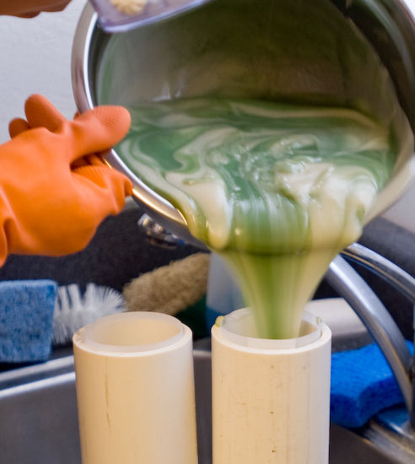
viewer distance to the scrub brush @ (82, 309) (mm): 719
